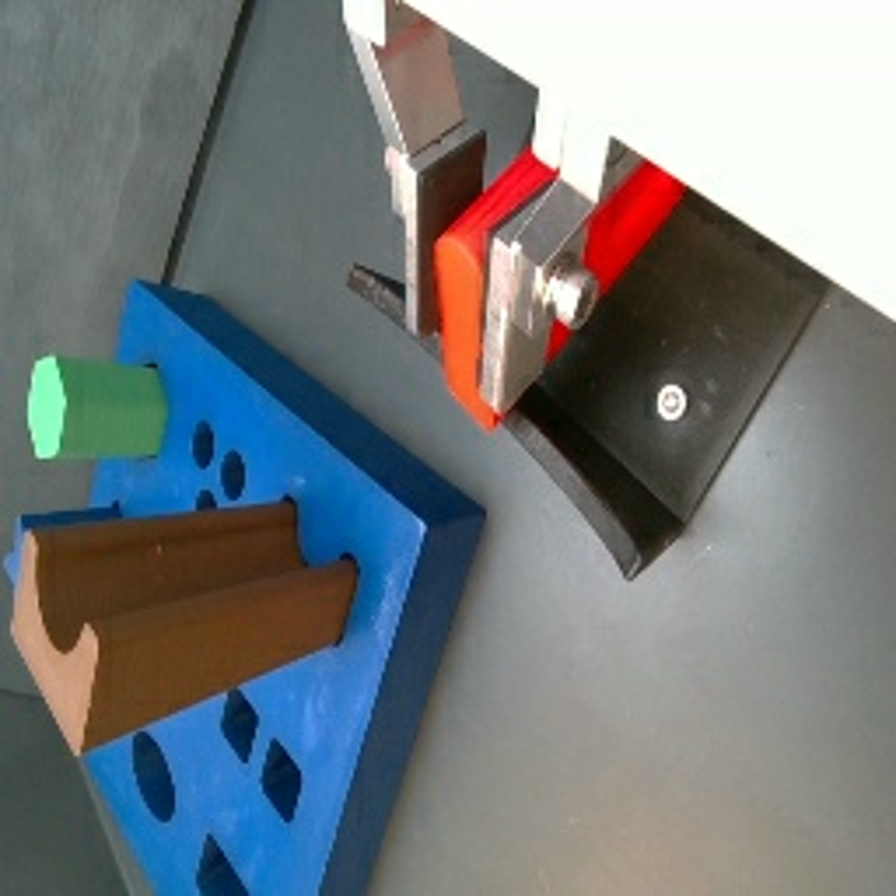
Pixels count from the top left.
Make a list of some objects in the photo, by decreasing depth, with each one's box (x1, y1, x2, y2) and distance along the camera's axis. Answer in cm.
1. blue shape sorting board: [88, 284, 483, 896]; 26.6 cm
2. green cylinder: [28, 357, 168, 458]; 25.9 cm
3. brown U-shaped block: [10, 500, 357, 752]; 14.9 cm

